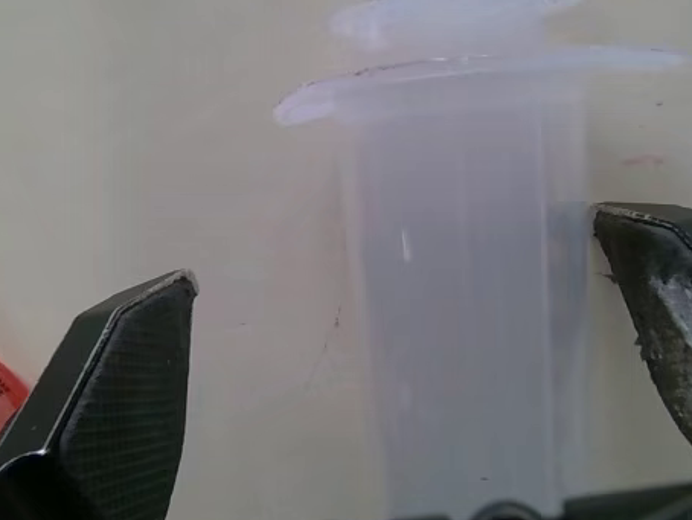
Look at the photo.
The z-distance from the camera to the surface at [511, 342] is 3.7 in.
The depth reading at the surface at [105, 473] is 2.7 in.
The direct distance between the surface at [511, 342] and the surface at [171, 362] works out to 2.0 in.
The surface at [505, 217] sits 3.5 in from the camera.
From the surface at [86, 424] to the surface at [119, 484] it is 0.4 in.
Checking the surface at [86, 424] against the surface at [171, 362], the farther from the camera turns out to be the surface at [171, 362].
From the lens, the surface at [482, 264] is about 3.5 in away.
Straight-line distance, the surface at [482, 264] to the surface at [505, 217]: 0.3 in.
